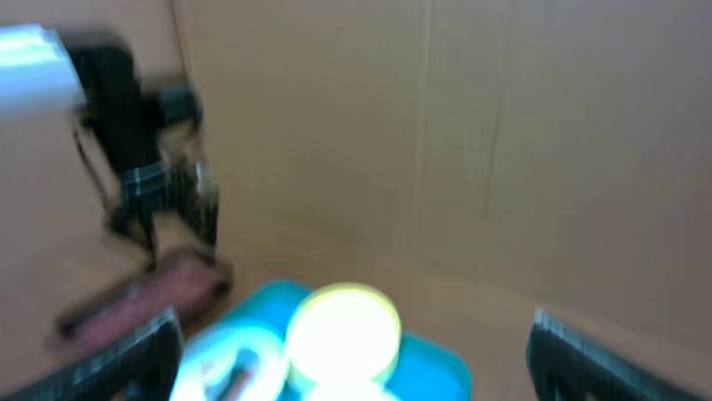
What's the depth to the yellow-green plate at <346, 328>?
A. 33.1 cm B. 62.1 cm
B
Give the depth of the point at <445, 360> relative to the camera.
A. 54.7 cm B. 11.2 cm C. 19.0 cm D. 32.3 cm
A
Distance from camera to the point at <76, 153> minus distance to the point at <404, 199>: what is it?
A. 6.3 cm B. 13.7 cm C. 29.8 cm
B
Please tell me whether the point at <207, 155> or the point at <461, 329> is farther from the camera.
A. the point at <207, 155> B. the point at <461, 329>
A
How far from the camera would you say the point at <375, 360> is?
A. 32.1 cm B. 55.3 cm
B
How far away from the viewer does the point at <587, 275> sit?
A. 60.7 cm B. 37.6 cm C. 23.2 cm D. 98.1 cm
A
